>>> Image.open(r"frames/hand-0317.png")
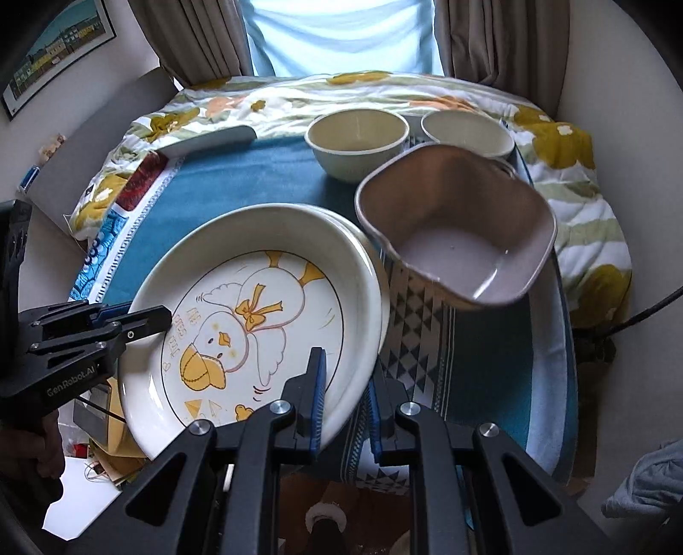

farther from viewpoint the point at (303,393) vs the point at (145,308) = point at (145,308)
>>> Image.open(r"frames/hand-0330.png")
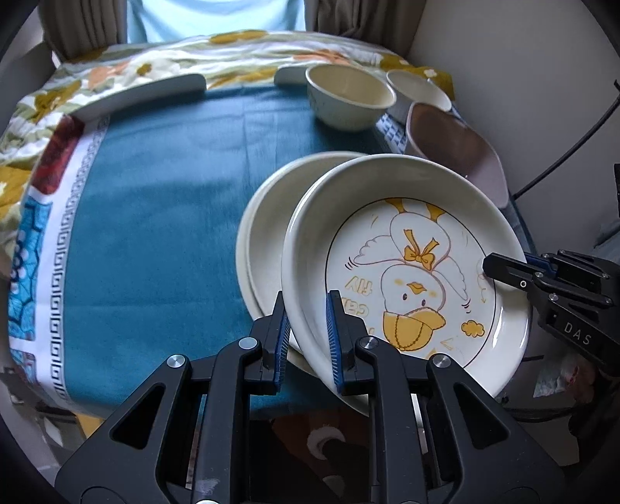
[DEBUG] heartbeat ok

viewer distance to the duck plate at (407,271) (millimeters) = 150
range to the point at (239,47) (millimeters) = 737
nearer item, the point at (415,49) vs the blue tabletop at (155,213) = blue tabletop at (155,213)
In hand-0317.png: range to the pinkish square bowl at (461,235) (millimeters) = 227
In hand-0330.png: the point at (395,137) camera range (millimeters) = 315
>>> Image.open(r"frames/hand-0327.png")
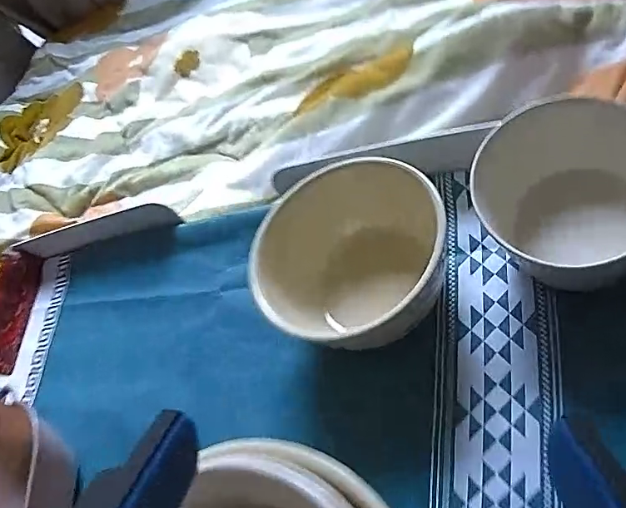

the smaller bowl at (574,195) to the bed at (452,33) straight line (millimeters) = 418
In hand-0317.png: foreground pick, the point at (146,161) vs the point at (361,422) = point at (361,422)
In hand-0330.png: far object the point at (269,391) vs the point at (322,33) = point at (322,33)
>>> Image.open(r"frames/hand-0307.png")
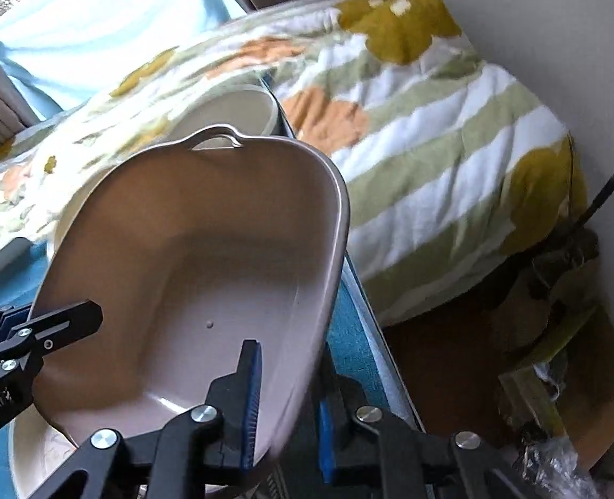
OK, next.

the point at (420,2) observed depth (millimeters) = 503
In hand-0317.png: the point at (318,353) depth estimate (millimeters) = 114
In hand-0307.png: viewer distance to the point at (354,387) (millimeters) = 88
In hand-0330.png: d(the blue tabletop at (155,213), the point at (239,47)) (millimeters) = 956
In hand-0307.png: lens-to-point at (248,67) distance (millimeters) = 680
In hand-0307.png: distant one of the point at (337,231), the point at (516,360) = point at (516,360)
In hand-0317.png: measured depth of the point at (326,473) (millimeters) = 159
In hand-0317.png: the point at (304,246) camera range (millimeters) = 159
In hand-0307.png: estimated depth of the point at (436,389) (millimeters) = 702
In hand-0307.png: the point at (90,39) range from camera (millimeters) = 909
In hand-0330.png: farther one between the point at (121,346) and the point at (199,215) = point at (199,215)
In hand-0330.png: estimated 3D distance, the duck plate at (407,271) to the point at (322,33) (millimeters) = 1450
